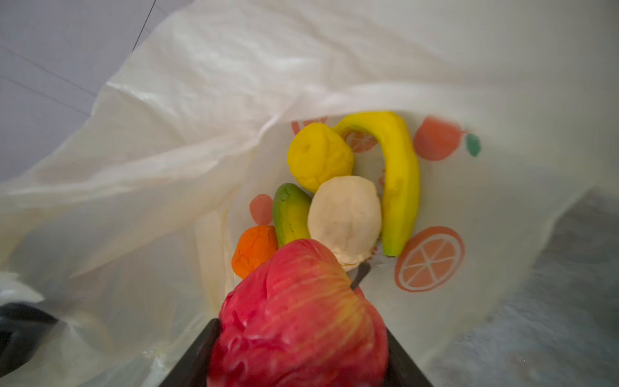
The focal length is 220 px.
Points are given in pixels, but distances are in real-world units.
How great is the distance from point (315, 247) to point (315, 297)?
0.076ft

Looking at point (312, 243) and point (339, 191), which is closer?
point (312, 243)

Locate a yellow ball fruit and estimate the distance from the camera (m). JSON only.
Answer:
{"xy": [319, 155], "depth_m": 0.213}

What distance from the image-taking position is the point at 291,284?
7.6 centimetres

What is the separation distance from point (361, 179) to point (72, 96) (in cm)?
50.8

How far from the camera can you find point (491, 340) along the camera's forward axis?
159 millimetres

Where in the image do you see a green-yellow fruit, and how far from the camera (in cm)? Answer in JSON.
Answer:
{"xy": [289, 214], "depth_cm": 22.6}

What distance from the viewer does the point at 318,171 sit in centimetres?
21.6

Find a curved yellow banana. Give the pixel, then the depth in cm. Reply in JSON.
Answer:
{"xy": [398, 180], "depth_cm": 18.6}

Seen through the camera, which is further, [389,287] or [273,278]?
[389,287]

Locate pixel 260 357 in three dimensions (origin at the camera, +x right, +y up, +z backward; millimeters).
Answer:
(-12, -43, -66)

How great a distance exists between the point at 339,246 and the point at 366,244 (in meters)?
0.023

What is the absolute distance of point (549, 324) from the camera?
14.5cm

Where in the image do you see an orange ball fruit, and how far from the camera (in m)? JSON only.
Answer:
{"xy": [254, 254], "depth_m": 0.242}

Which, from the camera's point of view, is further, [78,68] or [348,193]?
[78,68]

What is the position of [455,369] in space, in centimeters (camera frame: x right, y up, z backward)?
(12.0, -11.9, -16.7)

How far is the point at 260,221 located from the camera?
0.981ft

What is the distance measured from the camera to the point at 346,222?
180mm

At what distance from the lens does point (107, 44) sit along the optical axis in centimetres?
35.9

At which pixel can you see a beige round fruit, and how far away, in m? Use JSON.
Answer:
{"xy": [345, 218], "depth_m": 0.181}

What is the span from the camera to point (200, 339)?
0.251 ft

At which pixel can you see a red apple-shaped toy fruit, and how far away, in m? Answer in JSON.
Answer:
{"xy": [301, 319], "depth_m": 0.069}

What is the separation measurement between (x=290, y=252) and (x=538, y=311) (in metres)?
0.186
